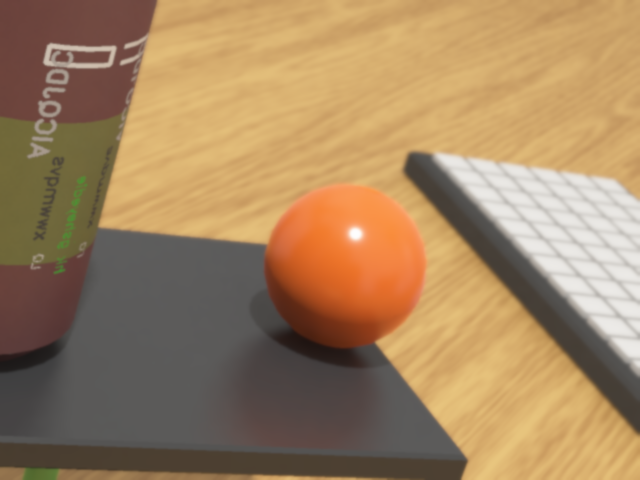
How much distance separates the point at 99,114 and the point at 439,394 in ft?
1.045

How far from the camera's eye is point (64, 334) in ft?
1.383

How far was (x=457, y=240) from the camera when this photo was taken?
0.828m

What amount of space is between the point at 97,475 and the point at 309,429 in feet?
0.495

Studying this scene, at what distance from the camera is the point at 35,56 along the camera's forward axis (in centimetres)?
36.0

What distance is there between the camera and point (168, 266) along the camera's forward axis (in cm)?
47.5

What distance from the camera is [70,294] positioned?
1.317 ft

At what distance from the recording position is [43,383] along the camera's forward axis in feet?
1.301

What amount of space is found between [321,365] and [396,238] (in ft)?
0.127

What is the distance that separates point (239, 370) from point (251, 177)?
1.310ft

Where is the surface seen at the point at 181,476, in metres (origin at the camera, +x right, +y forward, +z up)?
(-0.045, 0.559, -0.076)

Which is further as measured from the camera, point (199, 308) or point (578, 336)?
point (578, 336)

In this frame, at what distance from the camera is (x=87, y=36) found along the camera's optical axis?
364mm

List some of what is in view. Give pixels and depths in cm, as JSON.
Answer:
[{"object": "ball", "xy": [345, 266], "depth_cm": 43.3}]

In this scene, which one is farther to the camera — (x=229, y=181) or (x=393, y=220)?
(x=229, y=181)

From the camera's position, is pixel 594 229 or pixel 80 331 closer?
pixel 80 331

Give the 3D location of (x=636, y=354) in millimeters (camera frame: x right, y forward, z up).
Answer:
(131, 717, -47)

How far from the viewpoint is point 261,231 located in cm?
76.7
